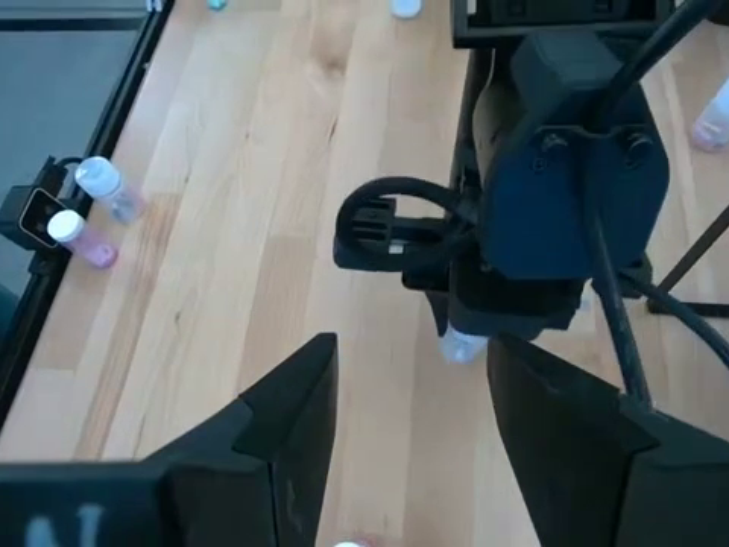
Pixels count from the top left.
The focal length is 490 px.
[request] In this picture, the small bottle seen at 67,228 is left of the gripper or right?
[reply] My answer: left.
[request] Looking down the gripper's axis, how far ahead of the tips is the small bottle seen at 67,228, in inches? Roughly is fine.
[reply] Something like 11 inches.
